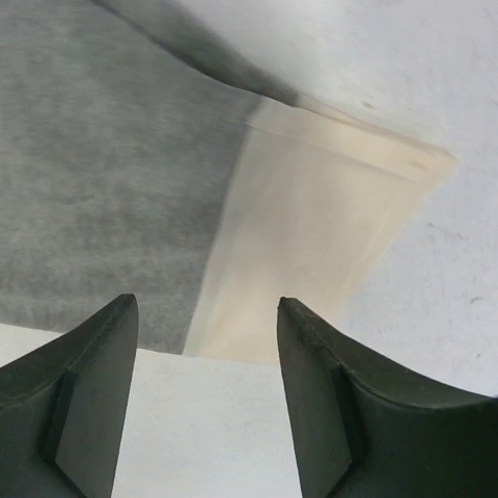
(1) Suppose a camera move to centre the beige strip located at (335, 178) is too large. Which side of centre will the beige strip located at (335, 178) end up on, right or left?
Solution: Left
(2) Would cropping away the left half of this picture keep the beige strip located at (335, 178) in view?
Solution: Yes
